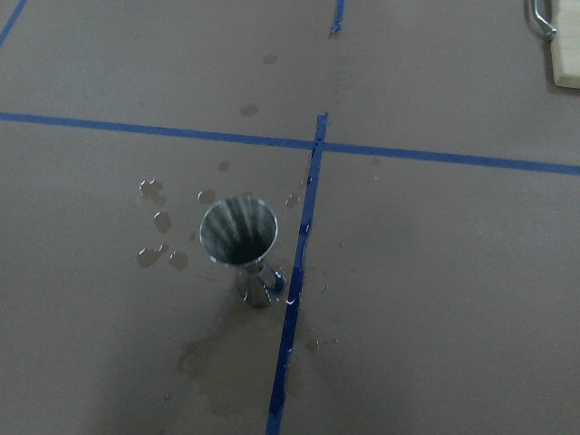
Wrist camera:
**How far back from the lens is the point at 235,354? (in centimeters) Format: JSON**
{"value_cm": 33.7}

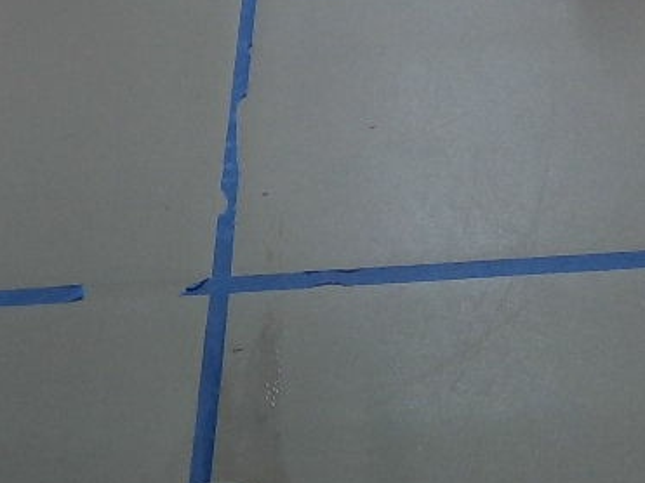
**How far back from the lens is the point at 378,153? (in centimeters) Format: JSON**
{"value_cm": 45.3}

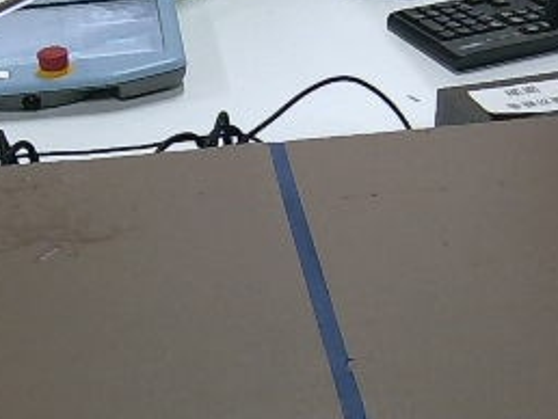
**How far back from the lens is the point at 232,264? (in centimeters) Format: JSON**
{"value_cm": 53.8}

